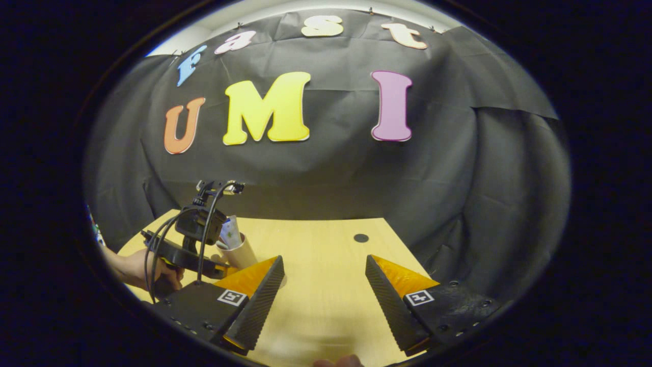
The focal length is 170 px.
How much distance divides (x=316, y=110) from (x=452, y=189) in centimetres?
64.9

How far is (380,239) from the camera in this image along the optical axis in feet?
1.655

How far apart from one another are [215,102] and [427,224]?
111.0 cm

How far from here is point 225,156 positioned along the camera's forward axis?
53.5 centimetres

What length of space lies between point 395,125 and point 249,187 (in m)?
0.580

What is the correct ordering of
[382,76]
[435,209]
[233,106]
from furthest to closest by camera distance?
[435,209], [233,106], [382,76]

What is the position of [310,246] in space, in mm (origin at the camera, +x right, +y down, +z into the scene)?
(-51, 203, 468)

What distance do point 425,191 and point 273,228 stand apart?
0.606 m

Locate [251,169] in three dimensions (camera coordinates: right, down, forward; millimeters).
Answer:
(-277, -78, 548)

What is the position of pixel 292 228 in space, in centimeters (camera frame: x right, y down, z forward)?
(-12.9, 16.3, 56.7)

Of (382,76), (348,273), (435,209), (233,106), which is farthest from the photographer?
(435,209)

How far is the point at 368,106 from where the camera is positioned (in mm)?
473

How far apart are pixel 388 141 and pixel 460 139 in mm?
351

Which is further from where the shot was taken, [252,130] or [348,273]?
[252,130]

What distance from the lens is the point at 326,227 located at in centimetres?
58.0

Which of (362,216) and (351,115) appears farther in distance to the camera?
(362,216)

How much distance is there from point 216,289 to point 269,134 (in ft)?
1.825

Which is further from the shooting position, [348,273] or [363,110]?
[363,110]

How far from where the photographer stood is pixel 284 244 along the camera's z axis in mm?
469

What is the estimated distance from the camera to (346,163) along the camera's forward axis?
1.791 ft

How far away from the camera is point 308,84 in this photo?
0.466 metres

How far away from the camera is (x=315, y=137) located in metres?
0.520

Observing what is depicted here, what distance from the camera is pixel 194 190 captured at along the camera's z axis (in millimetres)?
543
